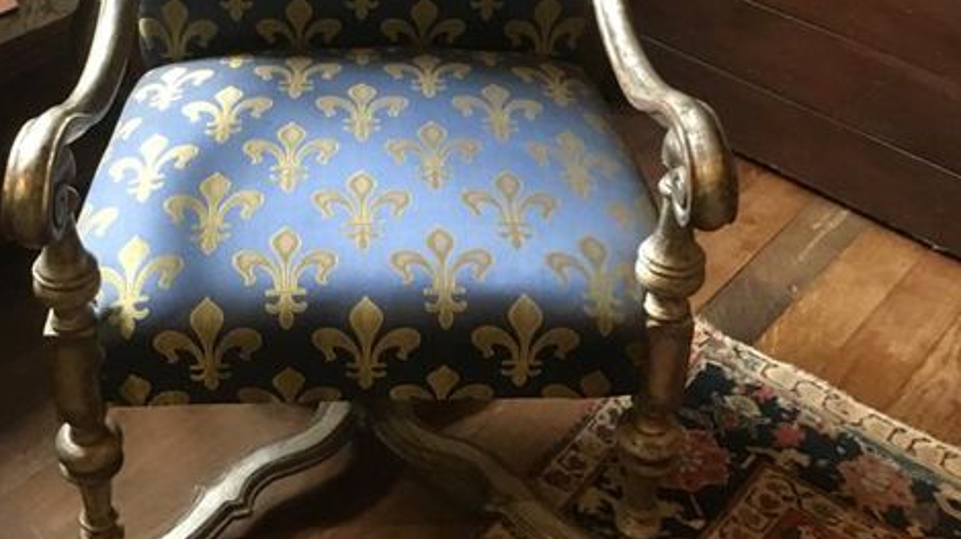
- Can you tell how far the chair seat cushion at [365, 232] is from the camera in feet?
= 7.1
- Work out how far point [951, 257] is from the camera's viewpoint. Use feet.
= 9.6
- Depth estimate for point [166, 181], please. Use feet.
= 7.3
- Taking 6 ft as the threshold, is point [951, 527] beyond it from the camera? Yes or no?
= yes
- Does point [263, 232] fall at a range of less than 10 ft from the camera? Yes or no?
= yes
